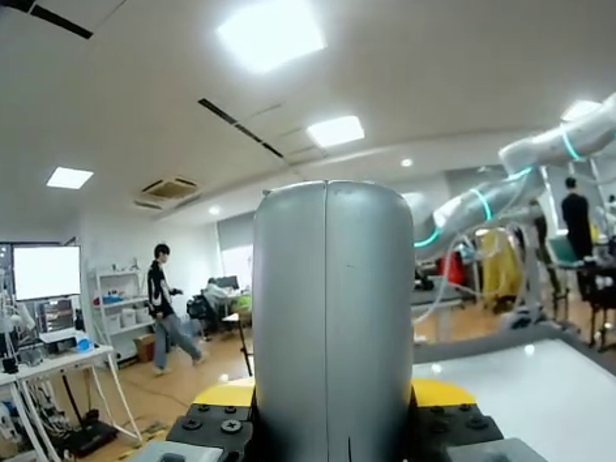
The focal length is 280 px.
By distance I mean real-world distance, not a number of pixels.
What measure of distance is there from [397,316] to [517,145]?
757mm

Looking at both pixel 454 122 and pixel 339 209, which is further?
pixel 454 122

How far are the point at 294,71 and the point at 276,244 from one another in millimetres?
2411

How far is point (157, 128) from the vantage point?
2373 millimetres

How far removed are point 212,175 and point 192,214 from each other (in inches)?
62.61

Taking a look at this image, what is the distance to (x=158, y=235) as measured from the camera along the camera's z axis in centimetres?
491.6

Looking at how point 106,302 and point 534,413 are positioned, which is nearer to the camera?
point 534,413

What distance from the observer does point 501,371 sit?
40.4 cm

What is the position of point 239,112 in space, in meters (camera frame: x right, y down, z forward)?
(-0.701, -1.186, 2.535)

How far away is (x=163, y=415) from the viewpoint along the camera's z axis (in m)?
1.746

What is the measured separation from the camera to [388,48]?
6.024 feet

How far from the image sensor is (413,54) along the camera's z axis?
1.886 metres

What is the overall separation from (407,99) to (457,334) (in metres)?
2.683

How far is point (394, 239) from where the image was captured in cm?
7.6

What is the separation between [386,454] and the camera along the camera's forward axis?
0.061 metres

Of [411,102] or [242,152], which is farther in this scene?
[242,152]

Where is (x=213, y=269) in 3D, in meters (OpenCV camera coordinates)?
(-2.130, 0.816, 5.905)
